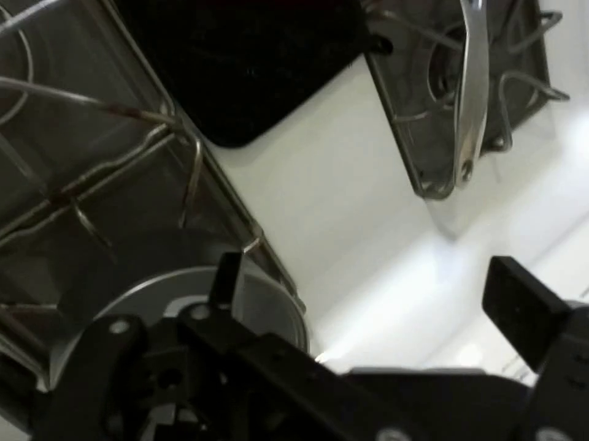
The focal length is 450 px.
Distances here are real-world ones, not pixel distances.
distance the point at (x=181, y=220) to the point at (x=186, y=172) ... 5 cm
Euclidean the point at (x=16, y=271)–the point at (x=55, y=405) ... 30 cm
the point at (x=186, y=172) depth (from camera) ... 38 cm
camera range to the point at (x=517, y=245) ... 53 cm
the point at (x=181, y=220) distance from lens ... 36 cm
